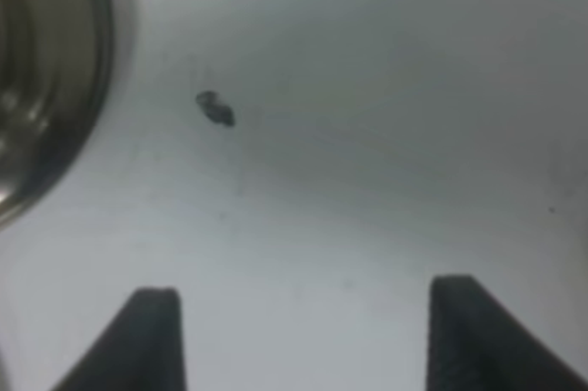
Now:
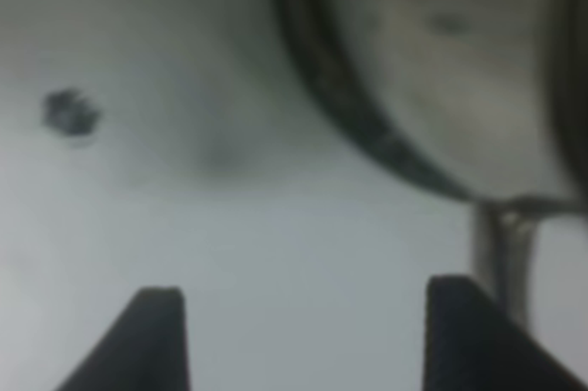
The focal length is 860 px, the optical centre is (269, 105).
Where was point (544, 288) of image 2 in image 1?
out of view
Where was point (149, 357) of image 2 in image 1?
on the gripper
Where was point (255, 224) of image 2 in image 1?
out of view
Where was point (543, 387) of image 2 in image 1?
on the gripper
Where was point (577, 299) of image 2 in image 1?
out of view
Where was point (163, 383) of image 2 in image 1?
on the gripper
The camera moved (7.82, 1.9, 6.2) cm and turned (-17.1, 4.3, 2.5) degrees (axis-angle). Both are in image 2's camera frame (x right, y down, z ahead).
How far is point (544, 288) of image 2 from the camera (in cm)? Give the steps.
Match in image 1: out of view, so can't triangulate
Depth by eye ~ 17.6 cm
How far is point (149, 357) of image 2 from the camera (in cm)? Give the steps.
Match in image 1: it moves with the camera, so can't triangulate
Depth by eye ~ 9.5 cm
